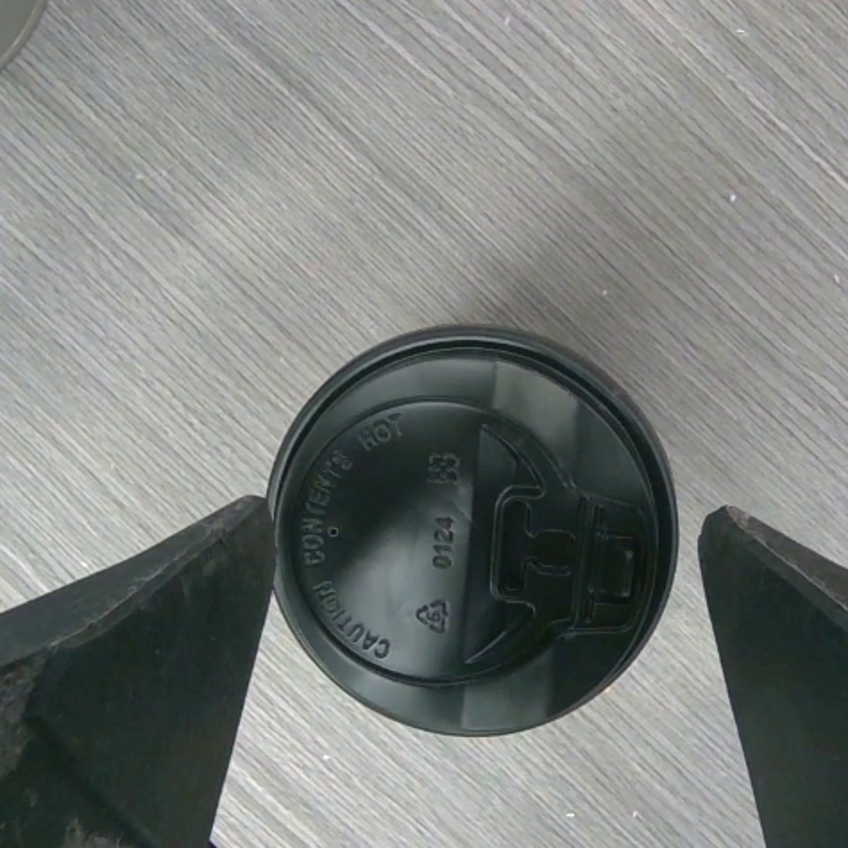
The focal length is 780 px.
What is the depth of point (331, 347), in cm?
27.3
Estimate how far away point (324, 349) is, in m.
0.273
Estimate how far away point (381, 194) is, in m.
0.267
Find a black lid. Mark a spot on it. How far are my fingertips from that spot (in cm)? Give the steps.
Where the fingertips would meet: pixel (484, 522), depth ≈ 14.9 cm
Black lid: pixel (474, 516), depth ≈ 14.6 cm
Ahead = object depth - fingertip depth = 14.6 - 14.9 = -0.3 cm
Right of the fingertips ≈ -0.2 cm
Down from the fingertips ≈ -0.2 cm
Distance = √(ahead² + right² + down²) = √((-0.3)² + (-0.2)² + (-0.2)²) = 0.4 cm
